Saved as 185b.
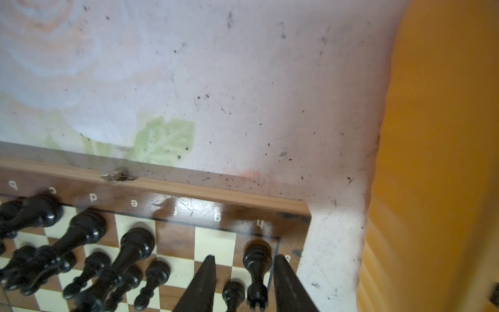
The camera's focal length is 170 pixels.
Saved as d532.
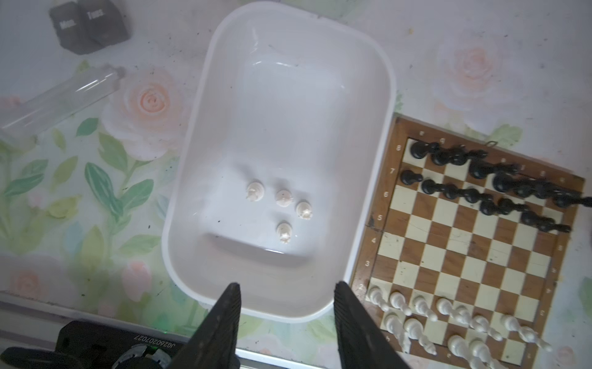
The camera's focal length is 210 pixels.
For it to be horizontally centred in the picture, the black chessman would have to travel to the left.
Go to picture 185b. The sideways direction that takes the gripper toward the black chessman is left.
